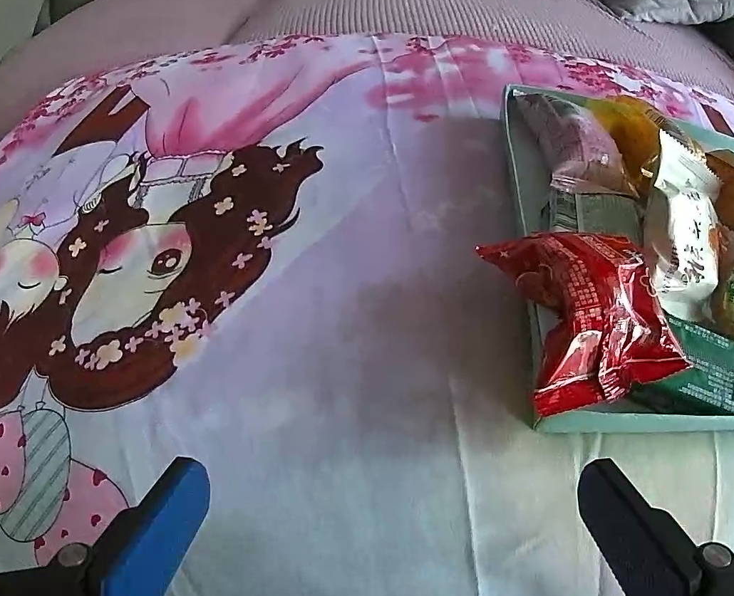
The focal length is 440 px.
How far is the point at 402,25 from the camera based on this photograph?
0.410m

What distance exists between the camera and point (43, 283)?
23.3 cm

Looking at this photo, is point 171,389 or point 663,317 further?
point 171,389

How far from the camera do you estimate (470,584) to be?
135 millimetres

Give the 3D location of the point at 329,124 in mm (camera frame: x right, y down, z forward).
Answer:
(-27, -123, 294)

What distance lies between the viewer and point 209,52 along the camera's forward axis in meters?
0.399

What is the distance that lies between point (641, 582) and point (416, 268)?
6.94 inches

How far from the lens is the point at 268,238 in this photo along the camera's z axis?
23.8cm

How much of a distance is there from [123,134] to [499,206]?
293 mm

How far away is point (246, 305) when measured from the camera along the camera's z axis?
8.42 inches

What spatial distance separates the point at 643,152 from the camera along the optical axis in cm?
20.5

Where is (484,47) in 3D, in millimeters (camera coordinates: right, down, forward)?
(107, -242, 358)

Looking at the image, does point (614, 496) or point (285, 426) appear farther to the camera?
point (285, 426)

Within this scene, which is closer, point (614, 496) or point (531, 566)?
point (614, 496)

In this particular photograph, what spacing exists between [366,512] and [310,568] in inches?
1.26

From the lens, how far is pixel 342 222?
240 millimetres

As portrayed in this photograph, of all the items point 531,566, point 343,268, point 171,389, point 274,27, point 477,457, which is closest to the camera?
point 531,566

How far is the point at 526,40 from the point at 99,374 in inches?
19.26

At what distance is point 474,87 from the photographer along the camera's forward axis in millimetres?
315

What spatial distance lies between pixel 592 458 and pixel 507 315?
7.8 centimetres

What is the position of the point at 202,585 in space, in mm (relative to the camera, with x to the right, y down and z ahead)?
(-69, 113, 139)

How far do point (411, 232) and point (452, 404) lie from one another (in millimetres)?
97

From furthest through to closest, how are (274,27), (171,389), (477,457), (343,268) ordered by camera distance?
(274,27) > (343,268) > (171,389) > (477,457)
